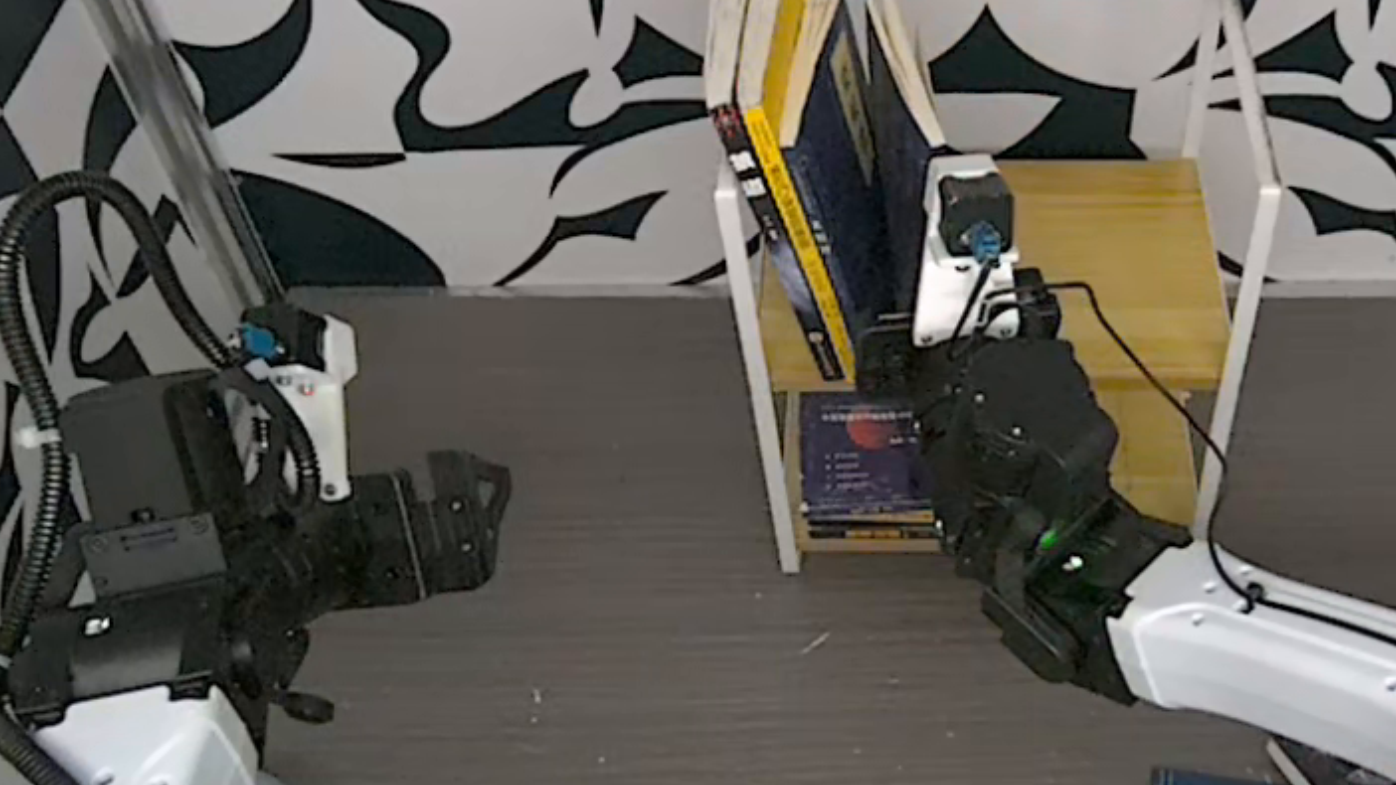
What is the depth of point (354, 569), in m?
0.705
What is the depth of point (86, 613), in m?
0.556
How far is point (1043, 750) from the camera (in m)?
0.976
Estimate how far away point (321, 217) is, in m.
1.235
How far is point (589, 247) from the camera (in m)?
1.248
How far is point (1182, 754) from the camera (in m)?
0.966
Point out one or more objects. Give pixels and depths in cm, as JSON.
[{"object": "black book standing on shelf", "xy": [742, 157], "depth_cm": 77.4}]
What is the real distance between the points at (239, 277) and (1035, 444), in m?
0.859
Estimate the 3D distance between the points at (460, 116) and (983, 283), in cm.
63.0
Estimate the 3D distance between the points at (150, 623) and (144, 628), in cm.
0.3
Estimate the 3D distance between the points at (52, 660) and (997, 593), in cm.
37.6
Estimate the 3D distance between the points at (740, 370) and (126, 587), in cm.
37.7
